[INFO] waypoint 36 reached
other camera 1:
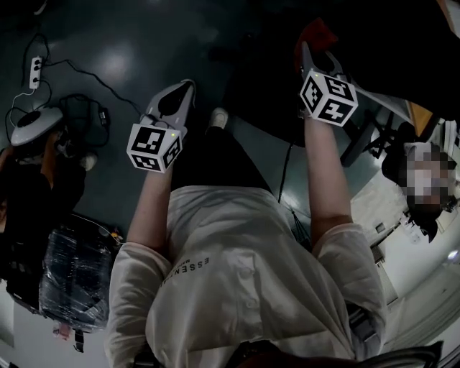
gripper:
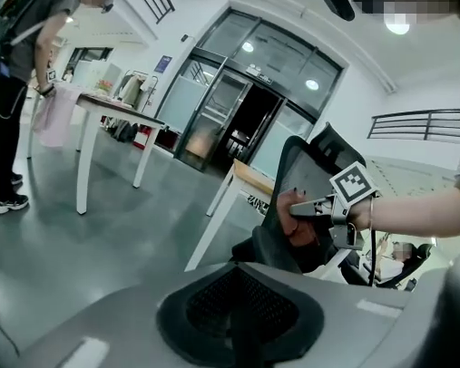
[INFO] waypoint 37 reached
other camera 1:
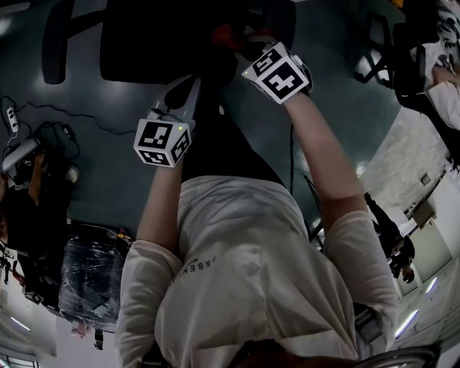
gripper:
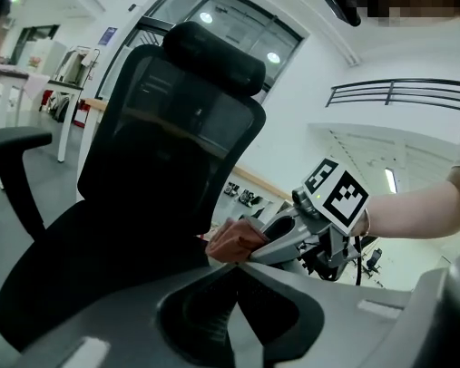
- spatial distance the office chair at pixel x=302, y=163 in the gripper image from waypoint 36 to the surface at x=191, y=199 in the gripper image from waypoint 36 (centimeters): 149
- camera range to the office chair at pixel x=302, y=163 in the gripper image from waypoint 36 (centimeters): 51
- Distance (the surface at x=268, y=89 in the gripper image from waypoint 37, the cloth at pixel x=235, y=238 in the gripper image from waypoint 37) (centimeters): 354
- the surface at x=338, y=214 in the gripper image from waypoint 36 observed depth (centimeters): 21
